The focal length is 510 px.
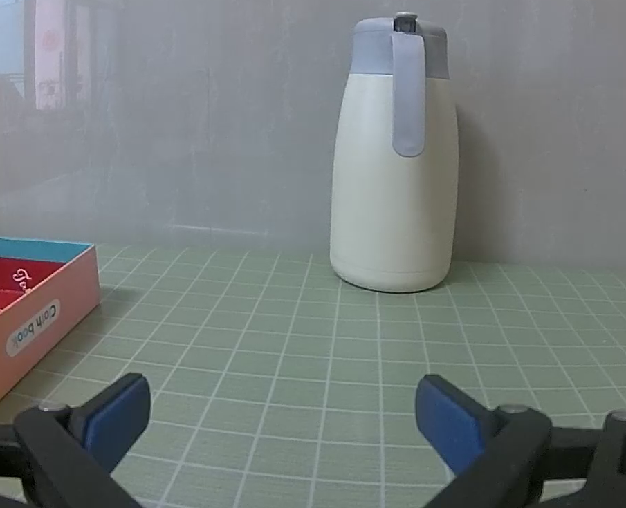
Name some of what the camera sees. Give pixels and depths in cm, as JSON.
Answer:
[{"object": "white jug", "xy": [394, 178], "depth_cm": 48.2}]

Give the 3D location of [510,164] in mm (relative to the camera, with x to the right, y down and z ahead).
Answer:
(242, -109, 593)

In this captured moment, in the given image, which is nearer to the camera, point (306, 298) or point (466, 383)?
point (466, 383)

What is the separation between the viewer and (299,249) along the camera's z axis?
64.3 centimetres

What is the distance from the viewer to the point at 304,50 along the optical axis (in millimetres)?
586

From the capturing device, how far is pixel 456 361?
39.1 cm

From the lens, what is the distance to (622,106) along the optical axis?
1.810 feet

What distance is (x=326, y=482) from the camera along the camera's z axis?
0.864 feet

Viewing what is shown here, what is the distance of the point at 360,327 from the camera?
0.444 metres

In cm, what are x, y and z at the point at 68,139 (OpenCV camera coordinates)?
(-34.1, -16.2, 65.4)

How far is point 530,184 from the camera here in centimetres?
59.7

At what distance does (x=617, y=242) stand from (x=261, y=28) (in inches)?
20.95

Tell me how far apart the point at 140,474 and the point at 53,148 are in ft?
1.836

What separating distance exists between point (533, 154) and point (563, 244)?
0.403 ft

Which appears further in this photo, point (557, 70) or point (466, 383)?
point (557, 70)

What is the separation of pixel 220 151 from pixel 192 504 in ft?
1.557

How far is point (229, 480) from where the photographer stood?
0.856ft

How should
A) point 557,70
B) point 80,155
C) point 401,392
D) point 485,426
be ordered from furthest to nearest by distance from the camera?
point 80,155 > point 557,70 > point 401,392 > point 485,426
